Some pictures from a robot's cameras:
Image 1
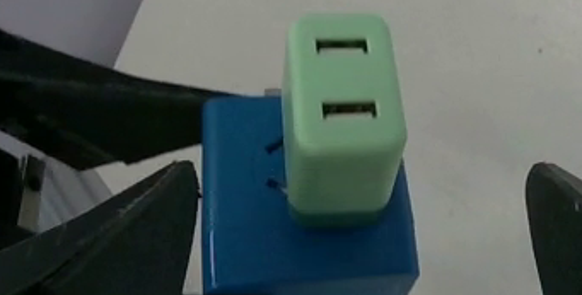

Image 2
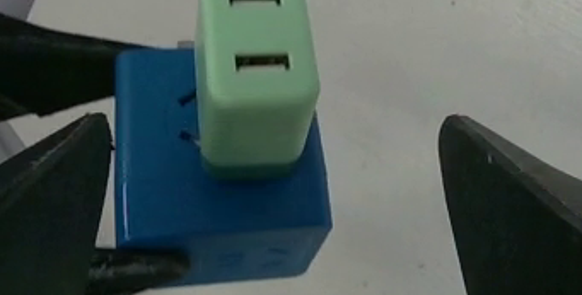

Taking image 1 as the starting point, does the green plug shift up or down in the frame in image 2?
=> Up.
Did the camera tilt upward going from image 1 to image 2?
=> No.
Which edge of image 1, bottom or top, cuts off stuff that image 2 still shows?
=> Bottom.
